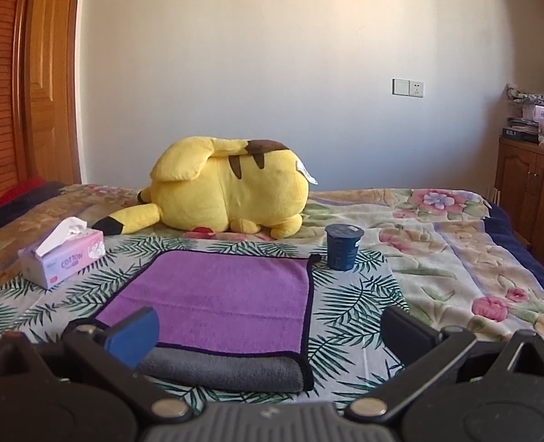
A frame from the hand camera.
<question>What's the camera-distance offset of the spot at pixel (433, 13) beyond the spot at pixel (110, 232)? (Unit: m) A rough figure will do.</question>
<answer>0.7 m</answer>
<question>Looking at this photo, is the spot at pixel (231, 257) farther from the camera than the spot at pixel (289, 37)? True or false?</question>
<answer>false</answer>
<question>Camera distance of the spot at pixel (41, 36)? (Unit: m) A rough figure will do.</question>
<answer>1.3 m</answer>
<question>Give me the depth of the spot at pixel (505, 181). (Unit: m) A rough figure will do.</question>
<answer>1.5 m</answer>
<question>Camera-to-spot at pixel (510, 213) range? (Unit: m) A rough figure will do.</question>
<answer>1.5 m</answer>
